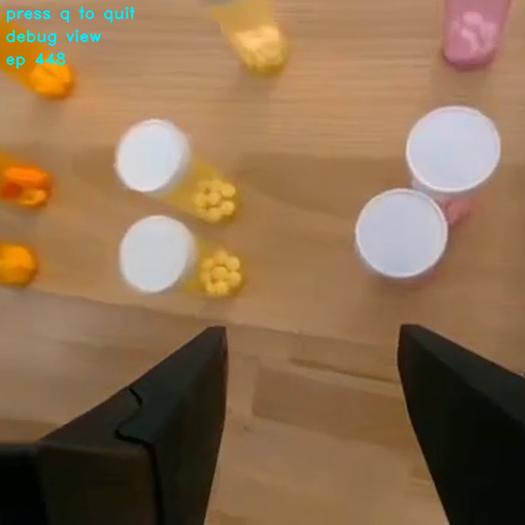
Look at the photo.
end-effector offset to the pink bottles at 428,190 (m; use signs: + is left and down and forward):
[-0.034, -0.027, 0.043]
